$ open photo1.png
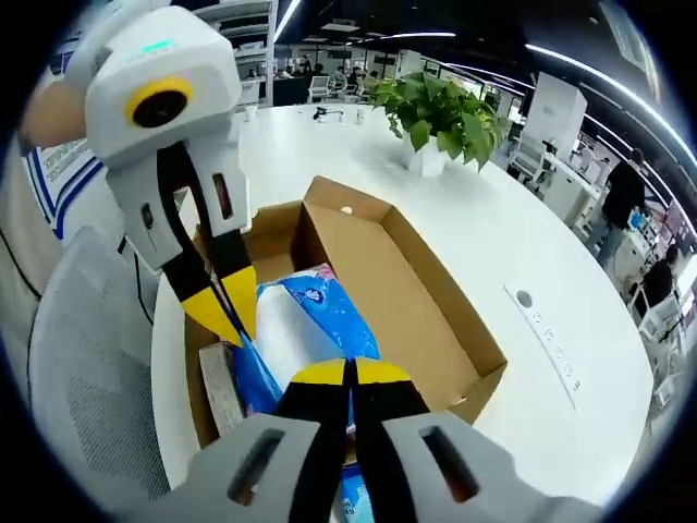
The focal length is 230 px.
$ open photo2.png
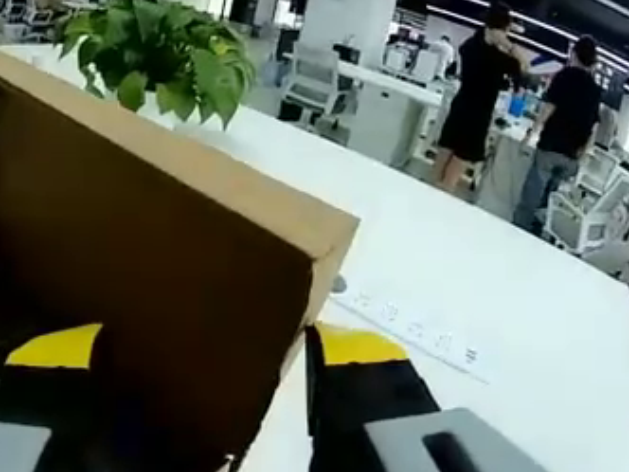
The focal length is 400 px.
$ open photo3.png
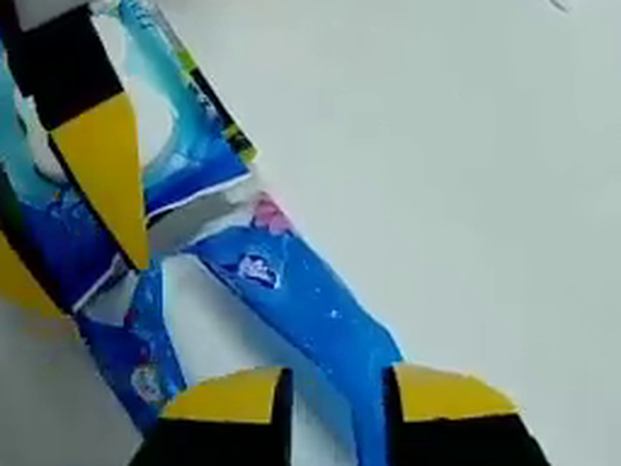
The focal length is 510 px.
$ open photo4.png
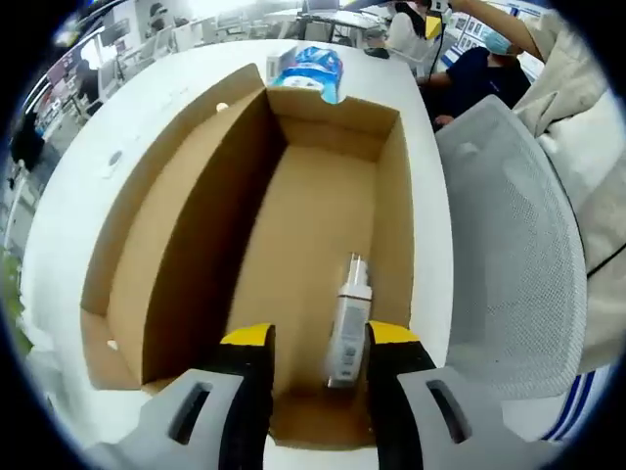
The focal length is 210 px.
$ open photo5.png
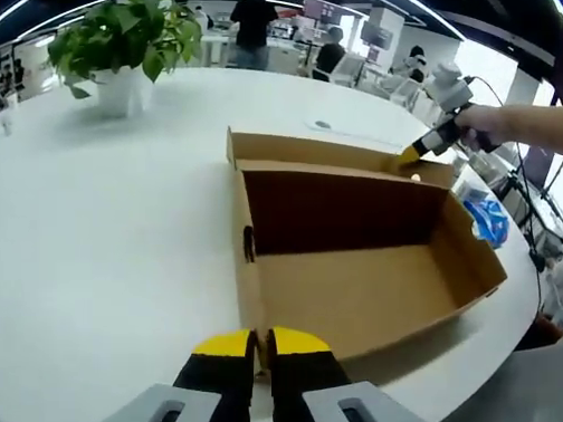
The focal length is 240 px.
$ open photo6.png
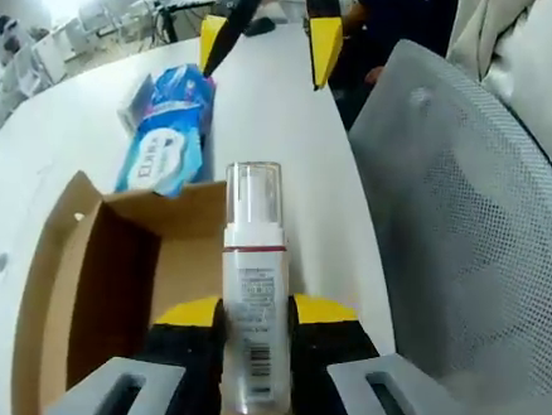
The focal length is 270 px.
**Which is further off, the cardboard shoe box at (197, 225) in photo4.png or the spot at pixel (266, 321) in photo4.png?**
Probably the spot at pixel (266, 321) in photo4.png.

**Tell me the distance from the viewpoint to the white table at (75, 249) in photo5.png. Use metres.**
Depth: 0.187 m.

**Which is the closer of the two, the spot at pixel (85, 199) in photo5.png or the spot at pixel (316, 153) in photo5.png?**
The spot at pixel (85, 199) in photo5.png is in front.

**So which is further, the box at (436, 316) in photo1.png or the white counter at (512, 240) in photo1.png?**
Farther: the white counter

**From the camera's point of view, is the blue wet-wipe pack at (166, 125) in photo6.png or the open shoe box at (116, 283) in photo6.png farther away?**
The blue wet-wipe pack, it's more distant.

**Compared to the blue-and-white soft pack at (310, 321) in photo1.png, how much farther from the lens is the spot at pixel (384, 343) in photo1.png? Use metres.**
My estimate is 0.041 m.

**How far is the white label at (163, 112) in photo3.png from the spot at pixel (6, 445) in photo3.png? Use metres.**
0.180 m or so.

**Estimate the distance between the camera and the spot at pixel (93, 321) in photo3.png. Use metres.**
The depth is 0.192 m.

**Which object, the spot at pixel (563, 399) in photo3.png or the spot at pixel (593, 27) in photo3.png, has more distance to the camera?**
That's the spot at pixel (593, 27) in photo3.png.

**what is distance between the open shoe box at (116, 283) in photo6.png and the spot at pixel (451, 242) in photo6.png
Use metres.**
Around 0.330 m, point to point.

